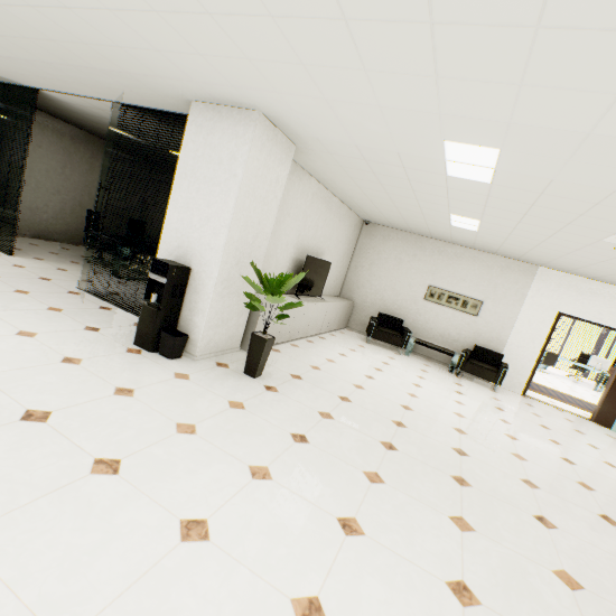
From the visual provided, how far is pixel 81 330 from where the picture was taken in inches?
168

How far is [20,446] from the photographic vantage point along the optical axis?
219 centimetres

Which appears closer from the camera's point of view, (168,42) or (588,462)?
(168,42)

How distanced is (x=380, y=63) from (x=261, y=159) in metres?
2.17

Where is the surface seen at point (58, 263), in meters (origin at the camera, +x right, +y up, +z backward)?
(-5.12, 0.90, -7.27)

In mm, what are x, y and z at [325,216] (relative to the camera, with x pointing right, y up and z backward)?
(353, 1907, -7638)

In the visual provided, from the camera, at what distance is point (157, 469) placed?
2.37 metres

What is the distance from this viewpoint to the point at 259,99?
370cm

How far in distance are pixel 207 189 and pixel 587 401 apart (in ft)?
39.8

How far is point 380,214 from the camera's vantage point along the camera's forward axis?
8.25 meters

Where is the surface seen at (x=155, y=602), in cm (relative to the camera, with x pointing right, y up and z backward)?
(-69, -133, -155)

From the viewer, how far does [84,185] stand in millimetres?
9896

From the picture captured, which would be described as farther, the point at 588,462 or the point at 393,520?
the point at 588,462

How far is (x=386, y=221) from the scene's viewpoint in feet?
29.2

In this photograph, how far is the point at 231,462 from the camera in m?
2.70

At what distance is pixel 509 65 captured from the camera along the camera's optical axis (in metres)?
2.10

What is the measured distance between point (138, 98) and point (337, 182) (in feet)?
10.5

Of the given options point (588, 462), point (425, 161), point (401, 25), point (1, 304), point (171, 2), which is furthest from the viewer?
point (588, 462)

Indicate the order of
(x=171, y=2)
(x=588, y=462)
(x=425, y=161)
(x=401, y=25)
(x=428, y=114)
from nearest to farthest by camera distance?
(x=401, y=25) → (x=171, y=2) → (x=428, y=114) → (x=425, y=161) → (x=588, y=462)

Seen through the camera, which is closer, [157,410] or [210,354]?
[157,410]

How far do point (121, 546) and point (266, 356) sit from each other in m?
2.87

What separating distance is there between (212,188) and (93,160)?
25.7 ft

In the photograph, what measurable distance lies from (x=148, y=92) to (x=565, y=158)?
15.2 ft
